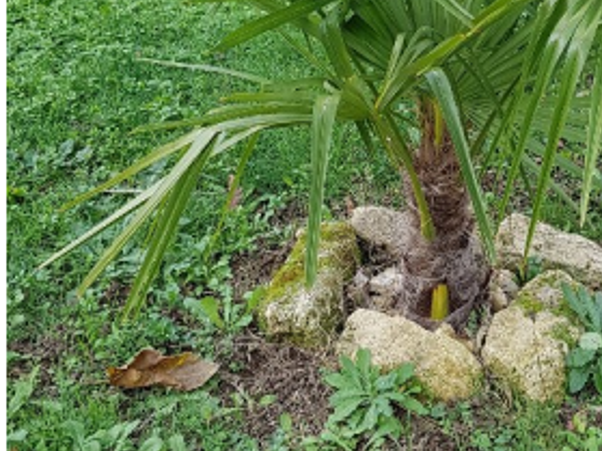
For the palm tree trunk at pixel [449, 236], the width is 0.3 ft.
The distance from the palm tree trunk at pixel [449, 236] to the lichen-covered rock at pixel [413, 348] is 0.5 ft.
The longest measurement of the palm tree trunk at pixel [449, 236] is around 1.0 ft.
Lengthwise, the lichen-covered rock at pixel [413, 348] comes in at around 0.6 ft.
